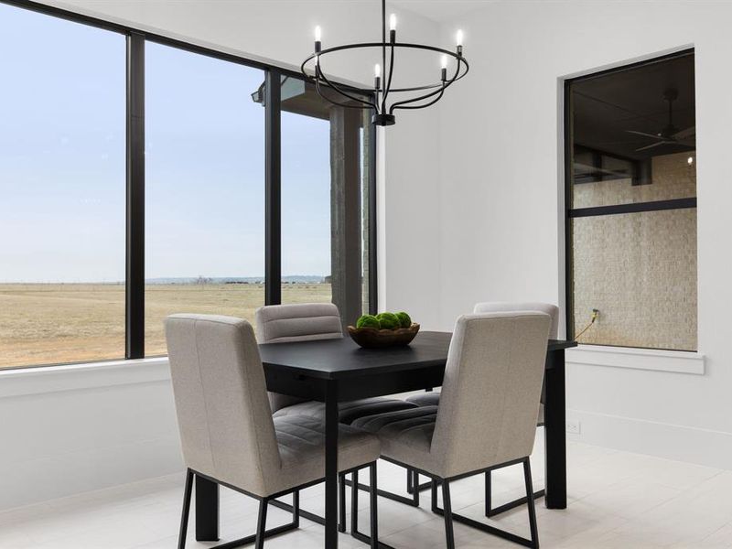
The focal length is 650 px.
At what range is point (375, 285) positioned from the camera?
14.9ft

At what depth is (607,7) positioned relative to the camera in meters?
3.93

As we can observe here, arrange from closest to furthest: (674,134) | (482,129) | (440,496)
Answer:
(440,496) → (674,134) → (482,129)

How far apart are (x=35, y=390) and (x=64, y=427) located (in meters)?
0.23

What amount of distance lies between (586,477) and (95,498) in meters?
2.37

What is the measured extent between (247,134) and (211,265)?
0.81 meters

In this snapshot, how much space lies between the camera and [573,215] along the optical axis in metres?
4.21

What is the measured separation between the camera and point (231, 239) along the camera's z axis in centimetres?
373

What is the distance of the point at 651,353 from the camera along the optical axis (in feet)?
12.2

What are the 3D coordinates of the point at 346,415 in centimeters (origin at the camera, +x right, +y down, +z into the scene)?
(-8, 57, 263)

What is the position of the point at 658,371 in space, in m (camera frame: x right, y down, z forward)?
(1.64, 0.55, 3.70)

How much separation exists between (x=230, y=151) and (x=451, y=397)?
223cm

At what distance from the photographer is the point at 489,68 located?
14.8 ft

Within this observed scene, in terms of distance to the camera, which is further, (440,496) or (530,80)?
(530,80)

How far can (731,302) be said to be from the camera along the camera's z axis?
3.42 m

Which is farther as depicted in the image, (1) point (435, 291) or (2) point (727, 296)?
(1) point (435, 291)

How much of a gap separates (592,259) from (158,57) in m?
2.82

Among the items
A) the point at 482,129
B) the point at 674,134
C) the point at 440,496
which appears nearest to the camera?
the point at 440,496

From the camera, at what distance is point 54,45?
10.1 ft

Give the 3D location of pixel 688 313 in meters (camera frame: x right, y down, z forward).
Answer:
(1.80, 0.22, 3.68)

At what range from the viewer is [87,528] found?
259cm

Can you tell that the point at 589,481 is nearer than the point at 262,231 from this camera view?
Yes

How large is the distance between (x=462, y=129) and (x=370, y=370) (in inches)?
119
